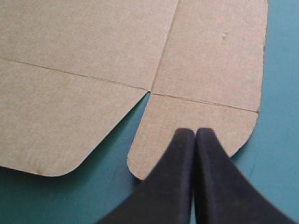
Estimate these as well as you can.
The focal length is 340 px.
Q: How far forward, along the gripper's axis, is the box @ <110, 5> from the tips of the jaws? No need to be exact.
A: ~257 mm
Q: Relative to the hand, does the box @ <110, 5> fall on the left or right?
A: Left
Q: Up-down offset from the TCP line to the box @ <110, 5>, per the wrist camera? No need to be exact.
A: Up 4 mm
